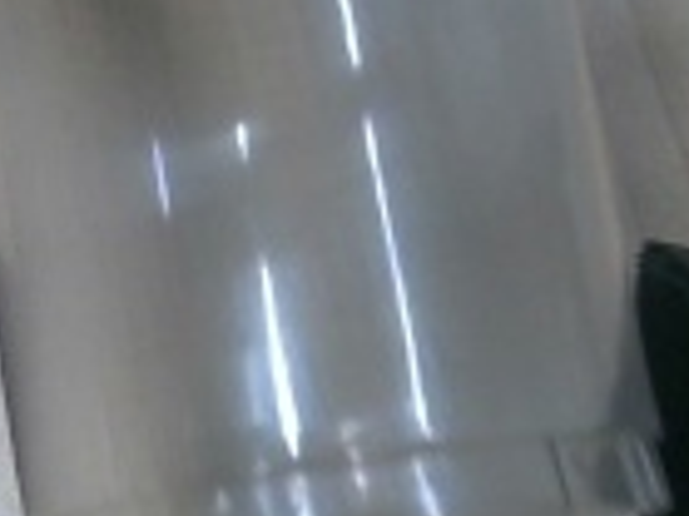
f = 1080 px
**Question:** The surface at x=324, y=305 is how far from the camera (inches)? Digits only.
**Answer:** 4

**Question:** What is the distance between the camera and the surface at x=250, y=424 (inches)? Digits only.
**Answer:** 4

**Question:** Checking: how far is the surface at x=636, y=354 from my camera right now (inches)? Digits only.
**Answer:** 4

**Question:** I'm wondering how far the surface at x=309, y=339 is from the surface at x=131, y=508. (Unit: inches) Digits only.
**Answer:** 1

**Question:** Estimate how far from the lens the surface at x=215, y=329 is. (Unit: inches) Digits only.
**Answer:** 4

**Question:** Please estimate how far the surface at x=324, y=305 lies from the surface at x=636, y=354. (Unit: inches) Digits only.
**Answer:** 1

